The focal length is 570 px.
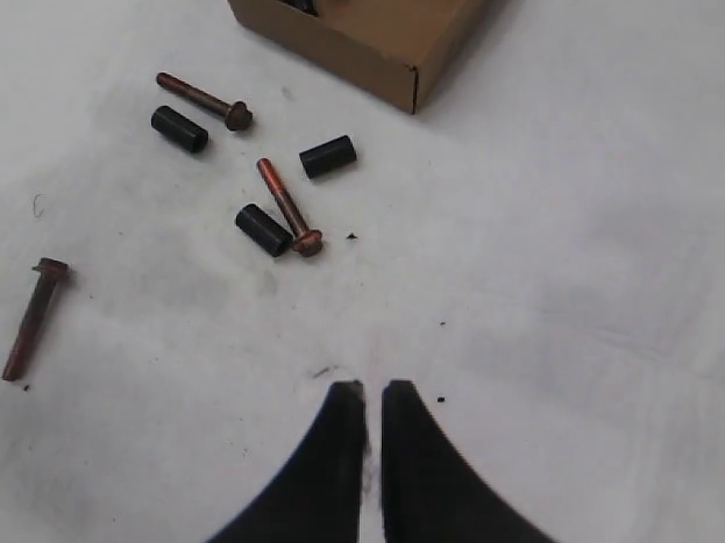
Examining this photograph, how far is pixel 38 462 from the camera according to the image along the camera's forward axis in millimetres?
340

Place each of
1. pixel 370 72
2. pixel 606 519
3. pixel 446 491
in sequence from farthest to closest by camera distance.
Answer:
pixel 370 72
pixel 606 519
pixel 446 491

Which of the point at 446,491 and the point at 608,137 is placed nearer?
the point at 446,491

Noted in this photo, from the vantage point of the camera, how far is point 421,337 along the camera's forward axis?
35.2 centimetres

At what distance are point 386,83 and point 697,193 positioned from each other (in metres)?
0.215

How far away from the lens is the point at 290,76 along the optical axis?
39.7 cm

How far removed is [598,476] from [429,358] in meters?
0.114

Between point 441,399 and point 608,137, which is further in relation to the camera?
point 608,137

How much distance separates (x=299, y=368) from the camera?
34.9cm

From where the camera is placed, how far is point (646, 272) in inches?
14.15

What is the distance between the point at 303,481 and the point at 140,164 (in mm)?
353

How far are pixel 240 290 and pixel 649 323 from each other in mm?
254

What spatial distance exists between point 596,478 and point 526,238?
146 mm

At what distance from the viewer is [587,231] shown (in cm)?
36.6

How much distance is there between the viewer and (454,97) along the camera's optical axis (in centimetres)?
39.1

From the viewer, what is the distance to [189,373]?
0.350m

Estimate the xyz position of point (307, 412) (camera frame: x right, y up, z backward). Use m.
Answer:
(-0.032, -0.083, -0.344)

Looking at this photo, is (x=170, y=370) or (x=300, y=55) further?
(x=300, y=55)

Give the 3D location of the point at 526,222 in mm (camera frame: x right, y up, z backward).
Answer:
(106, 32, -369)

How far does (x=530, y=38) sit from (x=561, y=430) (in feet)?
0.873

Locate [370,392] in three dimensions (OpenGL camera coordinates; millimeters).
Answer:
(5, -72, -345)

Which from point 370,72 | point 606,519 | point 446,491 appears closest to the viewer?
point 446,491

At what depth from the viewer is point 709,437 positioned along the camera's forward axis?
33.5cm
